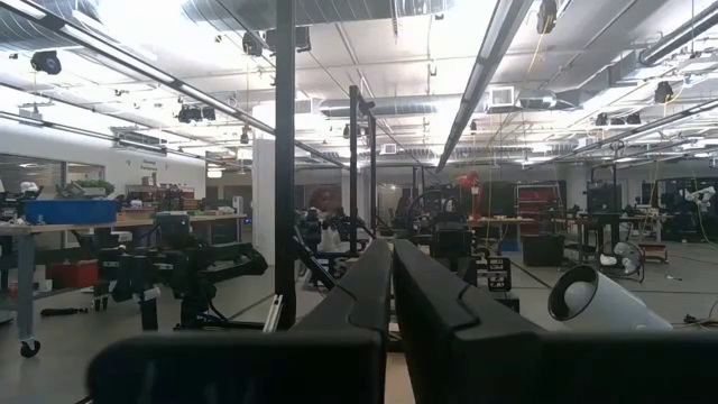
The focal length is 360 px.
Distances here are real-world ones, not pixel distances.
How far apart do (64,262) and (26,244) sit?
371 millimetres

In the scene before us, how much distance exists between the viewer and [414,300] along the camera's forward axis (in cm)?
8.2

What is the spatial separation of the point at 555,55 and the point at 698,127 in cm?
258.9

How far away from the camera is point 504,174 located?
463.0cm

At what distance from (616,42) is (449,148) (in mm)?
1905

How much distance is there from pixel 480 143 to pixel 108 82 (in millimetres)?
4389

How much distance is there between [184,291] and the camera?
84.4 centimetres

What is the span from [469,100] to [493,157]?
1246 mm

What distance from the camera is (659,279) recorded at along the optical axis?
3.866 metres

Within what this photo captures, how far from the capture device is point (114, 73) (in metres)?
3.801

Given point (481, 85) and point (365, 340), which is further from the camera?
point (481, 85)

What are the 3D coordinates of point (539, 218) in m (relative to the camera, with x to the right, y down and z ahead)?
(2.103, 0.179, 4.226)

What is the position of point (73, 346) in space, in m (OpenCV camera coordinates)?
(-1.944, 0.979, 2.465)

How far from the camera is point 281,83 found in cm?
82.9

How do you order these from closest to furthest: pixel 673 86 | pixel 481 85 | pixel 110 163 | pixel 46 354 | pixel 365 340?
pixel 365 340 → pixel 46 354 → pixel 481 85 → pixel 673 86 → pixel 110 163

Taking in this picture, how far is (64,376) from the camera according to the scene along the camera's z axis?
2.051 metres

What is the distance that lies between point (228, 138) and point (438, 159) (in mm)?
2732

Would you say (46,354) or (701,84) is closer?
(46,354)

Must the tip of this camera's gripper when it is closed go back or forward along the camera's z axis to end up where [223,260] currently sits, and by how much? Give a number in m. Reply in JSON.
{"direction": "forward", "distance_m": 0.812}

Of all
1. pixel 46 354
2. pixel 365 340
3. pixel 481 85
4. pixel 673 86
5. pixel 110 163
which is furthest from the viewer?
pixel 110 163

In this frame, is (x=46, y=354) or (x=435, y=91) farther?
(x=435, y=91)

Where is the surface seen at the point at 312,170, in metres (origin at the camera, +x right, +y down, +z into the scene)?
(-0.572, -0.411, 4.576)

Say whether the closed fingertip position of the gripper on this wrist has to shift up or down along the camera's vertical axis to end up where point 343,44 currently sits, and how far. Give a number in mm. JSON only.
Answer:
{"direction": "up", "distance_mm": 1402}

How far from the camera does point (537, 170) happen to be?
15.232 feet

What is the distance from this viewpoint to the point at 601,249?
426.2 cm

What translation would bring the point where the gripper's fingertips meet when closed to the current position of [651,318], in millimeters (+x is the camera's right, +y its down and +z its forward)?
(459, 166, 469)

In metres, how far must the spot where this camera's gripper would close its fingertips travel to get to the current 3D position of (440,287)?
0.036
